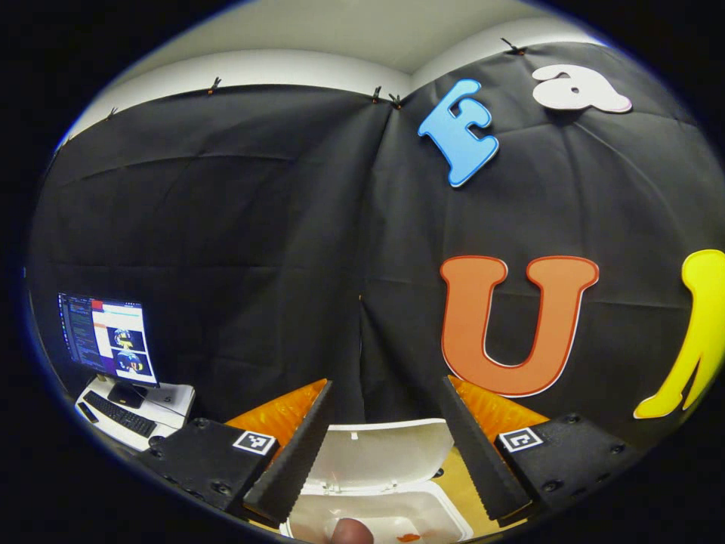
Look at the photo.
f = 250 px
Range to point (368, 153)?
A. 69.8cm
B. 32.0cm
A. 69.8cm
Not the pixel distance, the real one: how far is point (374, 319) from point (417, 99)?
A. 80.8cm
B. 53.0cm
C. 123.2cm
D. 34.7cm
A. 80.8cm
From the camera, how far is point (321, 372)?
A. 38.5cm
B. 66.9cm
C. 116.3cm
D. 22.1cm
B. 66.9cm
